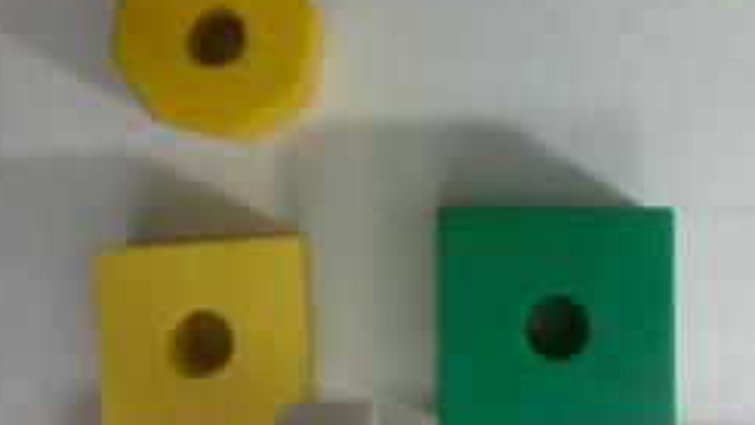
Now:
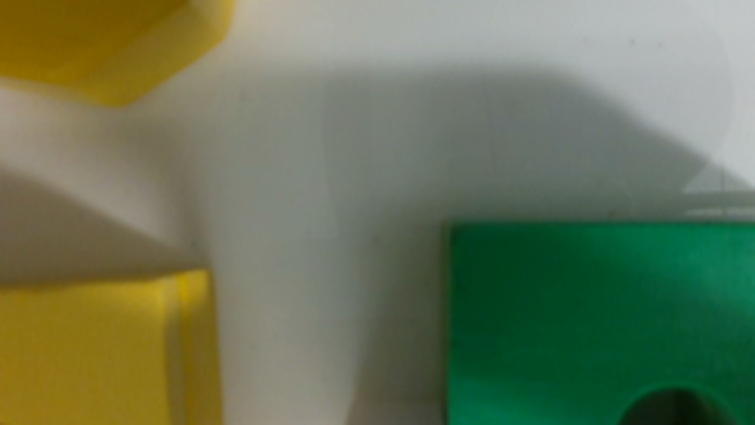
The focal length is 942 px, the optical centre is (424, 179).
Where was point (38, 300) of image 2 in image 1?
[225, 247]
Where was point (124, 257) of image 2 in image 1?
[255, 228]
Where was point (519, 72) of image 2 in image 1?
[480, 123]
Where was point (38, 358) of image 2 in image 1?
[226, 277]
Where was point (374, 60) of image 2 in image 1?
[397, 116]
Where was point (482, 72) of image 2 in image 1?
[459, 123]
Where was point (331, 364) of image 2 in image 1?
[372, 290]
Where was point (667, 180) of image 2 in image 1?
[565, 185]
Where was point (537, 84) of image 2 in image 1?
[491, 130]
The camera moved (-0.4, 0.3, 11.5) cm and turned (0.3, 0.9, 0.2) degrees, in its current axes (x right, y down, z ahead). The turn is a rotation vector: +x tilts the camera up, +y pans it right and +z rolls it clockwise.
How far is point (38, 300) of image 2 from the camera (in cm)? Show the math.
In image 1: (225, 247)
Lens distortion: small
Corrected for the turn = (225, 247) rotated by (-0.3, -0.9, -0.2) degrees = (210, 253)
Shift in x = 210 - 38 = 172 px
Pixels from centre = 210 - 424 = -214 px
Depth = (focal length * move right - pixels from centre * move ahead) / shift = (942 * (-0.4) - (-214) * 11.5) / 172 = (-376.8 - (-2461)) / 172 = 2084.2 / 172 = 12.1 cm
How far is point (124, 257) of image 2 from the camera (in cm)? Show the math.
In image 1: (255, 228)
Lens distortion: small
Corrected for the turn = (255, 228) rotated by (-0.3, -0.9, -0.2) degrees = (240, 234)
Shift in x = 240 - 124 = 116 px
Pixels from centre = 240 - 424 = -184 px
Depth = (focal length * move right - pixels from centre * move ahead) / shift = (942 * (-0.4) - (-184) * 11.5) / 116 = (-376.8 - (-2116)) / 116 = 1739.2 / 116 = 15.0 cm
